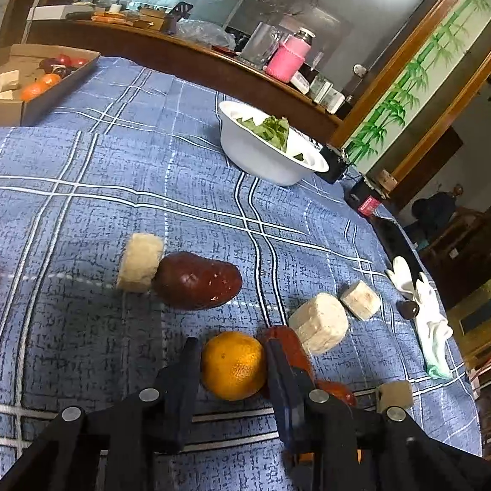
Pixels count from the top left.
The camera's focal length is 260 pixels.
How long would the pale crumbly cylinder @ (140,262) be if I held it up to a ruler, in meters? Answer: 0.031 meters
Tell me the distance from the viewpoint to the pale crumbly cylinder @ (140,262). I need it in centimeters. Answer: 11.8 centimeters
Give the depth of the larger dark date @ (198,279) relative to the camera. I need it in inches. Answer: 5.1 inches
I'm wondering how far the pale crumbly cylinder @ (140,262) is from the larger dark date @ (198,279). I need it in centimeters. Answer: 3.0 centimeters
